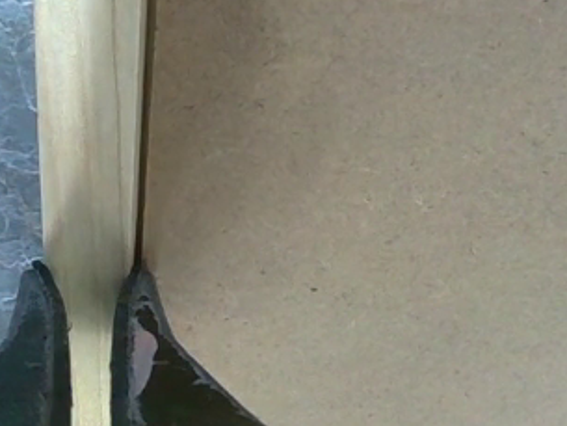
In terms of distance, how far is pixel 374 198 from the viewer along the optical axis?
146 mm

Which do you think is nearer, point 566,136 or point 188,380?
point 188,380

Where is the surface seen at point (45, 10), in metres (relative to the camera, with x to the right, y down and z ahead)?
(-0.036, -0.031, 0.118)

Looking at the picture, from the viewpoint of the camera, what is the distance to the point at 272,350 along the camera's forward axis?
0.559 feet

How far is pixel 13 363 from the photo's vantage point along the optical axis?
0.094 metres

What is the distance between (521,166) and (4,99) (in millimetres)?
87

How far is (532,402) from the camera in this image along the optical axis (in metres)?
0.177

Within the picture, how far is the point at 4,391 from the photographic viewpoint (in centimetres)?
8.6

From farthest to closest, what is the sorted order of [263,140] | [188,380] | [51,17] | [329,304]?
[329,304]
[263,140]
[51,17]
[188,380]

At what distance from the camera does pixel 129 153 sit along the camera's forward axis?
131mm

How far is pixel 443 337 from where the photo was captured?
167 millimetres

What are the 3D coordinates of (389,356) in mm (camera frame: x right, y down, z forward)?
(20, 29, 171)

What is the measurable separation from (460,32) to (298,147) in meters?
0.031

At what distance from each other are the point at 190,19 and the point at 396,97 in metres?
0.035

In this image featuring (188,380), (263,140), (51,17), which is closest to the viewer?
(188,380)

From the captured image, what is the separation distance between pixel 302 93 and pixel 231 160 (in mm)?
18

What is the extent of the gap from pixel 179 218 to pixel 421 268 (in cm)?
4.5

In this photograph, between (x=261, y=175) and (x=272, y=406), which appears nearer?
(x=261, y=175)

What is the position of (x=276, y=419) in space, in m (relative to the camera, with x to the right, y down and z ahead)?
(-0.002, 0.046, 0.184)

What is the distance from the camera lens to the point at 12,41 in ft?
0.414

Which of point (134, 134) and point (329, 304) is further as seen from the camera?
point (329, 304)

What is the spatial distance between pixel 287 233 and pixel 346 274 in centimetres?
1.5

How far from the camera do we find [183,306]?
0.163m
